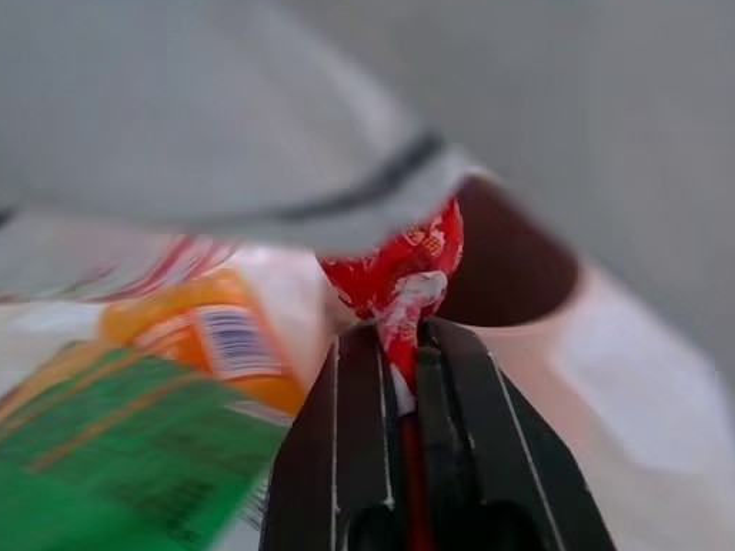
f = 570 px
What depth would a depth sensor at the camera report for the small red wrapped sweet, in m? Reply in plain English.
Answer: The distance between the lens and the small red wrapped sweet is 0.090 meters.
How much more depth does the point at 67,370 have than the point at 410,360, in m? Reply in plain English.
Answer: Along the depth axis, the point at 67,370 lies beyond the point at 410,360 by 0.073 meters.
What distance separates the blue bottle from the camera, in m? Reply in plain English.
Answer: I don't see the blue bottle anywhere in the frame.
